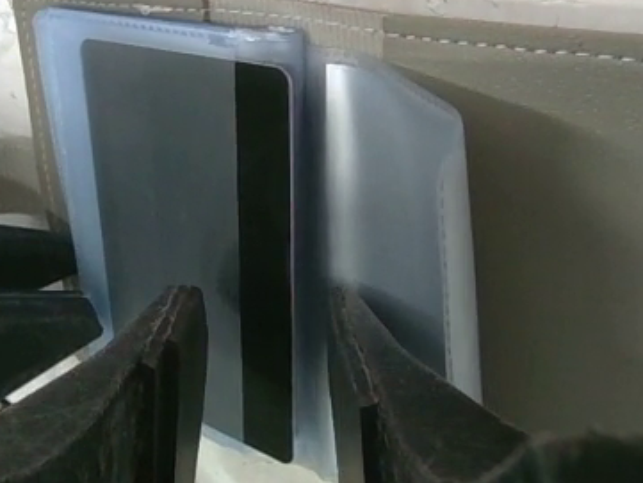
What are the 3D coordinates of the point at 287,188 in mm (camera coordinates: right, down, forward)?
(-6, -10, 145)

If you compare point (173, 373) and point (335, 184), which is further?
point (335, 184)

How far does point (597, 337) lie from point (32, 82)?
14.5cm

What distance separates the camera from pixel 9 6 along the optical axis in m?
0.186

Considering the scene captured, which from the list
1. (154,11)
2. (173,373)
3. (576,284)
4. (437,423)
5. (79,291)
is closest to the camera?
(437,423)

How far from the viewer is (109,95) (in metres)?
0.161

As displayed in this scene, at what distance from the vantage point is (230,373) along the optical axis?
0.174m

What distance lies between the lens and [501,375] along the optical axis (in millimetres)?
145

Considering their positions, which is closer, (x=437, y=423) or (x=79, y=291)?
(x=437, y=423)

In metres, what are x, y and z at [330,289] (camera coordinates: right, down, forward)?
(0.002, 0.009, 0.147)

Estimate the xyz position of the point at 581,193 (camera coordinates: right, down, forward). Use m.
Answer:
(0.041, -0.008, 0.124)

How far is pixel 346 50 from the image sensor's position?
0.454 feet

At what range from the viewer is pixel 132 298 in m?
0.181

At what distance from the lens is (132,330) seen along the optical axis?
117mm

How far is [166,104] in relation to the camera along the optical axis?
15.4 centimetres

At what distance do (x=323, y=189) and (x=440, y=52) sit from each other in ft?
0.111

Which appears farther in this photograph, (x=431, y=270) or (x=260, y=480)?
(x=260, y=480)

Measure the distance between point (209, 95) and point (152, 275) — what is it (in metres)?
0.048

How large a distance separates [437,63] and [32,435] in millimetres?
86

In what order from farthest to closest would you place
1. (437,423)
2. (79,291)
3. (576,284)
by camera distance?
(79,291) > (576,284) > (437,423)

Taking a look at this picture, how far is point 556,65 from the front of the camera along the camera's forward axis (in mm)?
119

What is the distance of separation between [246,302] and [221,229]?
0.054 ft

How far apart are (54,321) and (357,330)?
0.091 m
